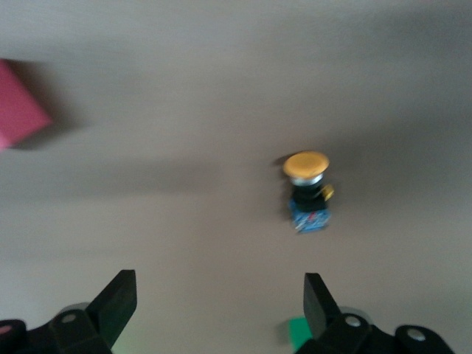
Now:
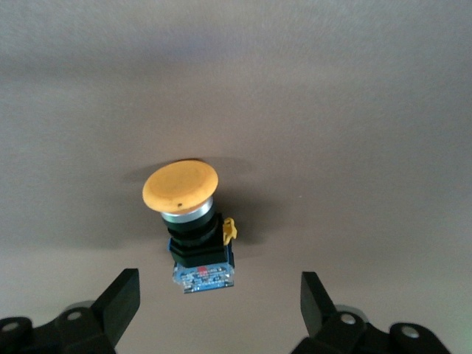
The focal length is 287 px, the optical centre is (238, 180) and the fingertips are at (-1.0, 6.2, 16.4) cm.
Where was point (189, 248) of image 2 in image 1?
[305, 201]
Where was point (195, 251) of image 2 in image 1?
[308, 203]
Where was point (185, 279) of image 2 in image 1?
[300, 222]
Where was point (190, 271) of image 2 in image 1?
[304, 217]
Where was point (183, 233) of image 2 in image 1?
[303, 192]
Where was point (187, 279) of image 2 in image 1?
[302, 223]
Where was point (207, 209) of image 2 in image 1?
[318, 178]
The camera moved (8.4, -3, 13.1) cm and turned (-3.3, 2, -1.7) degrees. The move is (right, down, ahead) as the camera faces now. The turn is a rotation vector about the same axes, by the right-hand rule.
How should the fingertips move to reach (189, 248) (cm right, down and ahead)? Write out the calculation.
In image 1: (305, 201)
Lens distortion: small
Corrected for the turn = (305, 201) rotated by (3.3, -2, 1.7) degrees = (294, 186)
Shift in x = 294 − 189 = 105 px
Pixels from centre = 294 − 238 = 56 px
Depth = (focal length × move right − pixels from centre × move ahead) ÷ shift = (287 × 8.4 − 56 × 13.1) ÷ 105 = (2410.8 − 733.6) ÷ 105 = 1677.2 ÷ 105 = 16.0 cm
Right of the camera = (x − centre x) × depth ÷ focal length = (189 − 238) × 16.0 ÷ 287 = -2.7 cm
Down from the camera = (y − centre y) × depth ÷ focal length = (248 − 180) × 16.0 ÷ 287 = 3.8 cm
From the fingertips = (right, down, depth) − fingertips = (-2.7, 3.8, 16.0) − (-1.0, 6.2, 16.4) = (-1.7, -2.4, -0.4) cm
Between the fingers? no
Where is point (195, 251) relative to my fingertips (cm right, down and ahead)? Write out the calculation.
In image 1: (308, 203)
Lens distortion: small
Corrected for the turn = (308, 203) rotated by (3.3, -2, 1.7) degrees = (297, 188)
Shift in x = 297 − 195 = 102 px
Pixels from centre = 297 − 238 = 59 px
Depth = (focal length × move right − pixels from centre × move ahead) ÷ shift = (287 × 8.4 − 59 × 13.1) ÷ 102 = (2410.8 − 772.9) ÷ 102 = 1637.9 ÷ 102 = 16.1 cm
Right of the camera = (x − centre x) × depth ÷ focal length = (195 − 238) × 16.1 ÷ 287 = -2.4 cm
Down from the camera = (y − centre y) × depth ÷ focal length = (251 − 180) × 16.1 ÷ 287 = 4.0 cm
From the fingertips = (right, down, depth) − fingertips = (-2.4, 4.0, 16.1) − (-1.0, 6.2, 16.4) = (-1.4, -2.2, -0.3) cm
Between the fingers? no
